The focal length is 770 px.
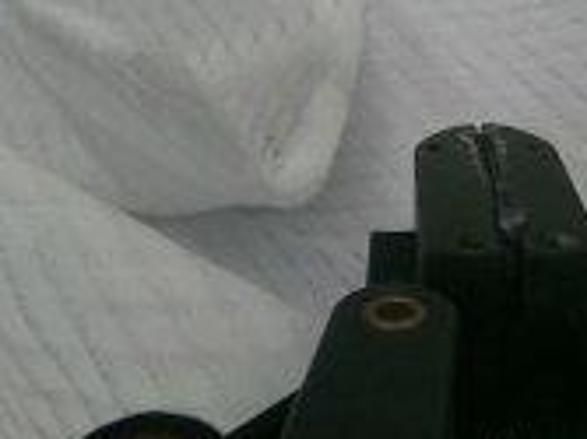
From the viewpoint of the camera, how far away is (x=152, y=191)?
0.163 meters

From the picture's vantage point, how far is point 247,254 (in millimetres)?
157

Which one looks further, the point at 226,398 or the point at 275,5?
the point at 275,5

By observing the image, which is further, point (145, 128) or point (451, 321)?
point (145, 128)

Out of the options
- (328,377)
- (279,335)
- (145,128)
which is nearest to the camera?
(328,377)

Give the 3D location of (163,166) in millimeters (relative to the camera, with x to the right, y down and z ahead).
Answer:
(-25, -11, 156)

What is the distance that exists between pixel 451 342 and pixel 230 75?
0.097 m

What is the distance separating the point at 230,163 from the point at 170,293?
0.026 meters

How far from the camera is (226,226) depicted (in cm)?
16.3

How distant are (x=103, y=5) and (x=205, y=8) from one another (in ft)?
0.077

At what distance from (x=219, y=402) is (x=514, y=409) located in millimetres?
61

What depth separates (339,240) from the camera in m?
0.151

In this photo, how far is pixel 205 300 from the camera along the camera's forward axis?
135mm

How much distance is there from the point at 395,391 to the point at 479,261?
0.020 meters

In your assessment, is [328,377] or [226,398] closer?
[328,377]

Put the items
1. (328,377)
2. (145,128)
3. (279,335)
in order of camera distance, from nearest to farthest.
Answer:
1. (328,377)
2. (279,335)
3. (145,128)

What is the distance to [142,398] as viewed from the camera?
5.32 inches

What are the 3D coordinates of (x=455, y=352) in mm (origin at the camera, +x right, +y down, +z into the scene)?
(14, 12, 67)

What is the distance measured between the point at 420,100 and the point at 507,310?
0.092 m

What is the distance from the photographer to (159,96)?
0.145m

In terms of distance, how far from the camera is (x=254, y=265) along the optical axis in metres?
0.155

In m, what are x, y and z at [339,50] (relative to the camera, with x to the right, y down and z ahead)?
(0.010, -0.035, 0.160)

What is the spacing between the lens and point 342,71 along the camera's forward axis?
0.159 m
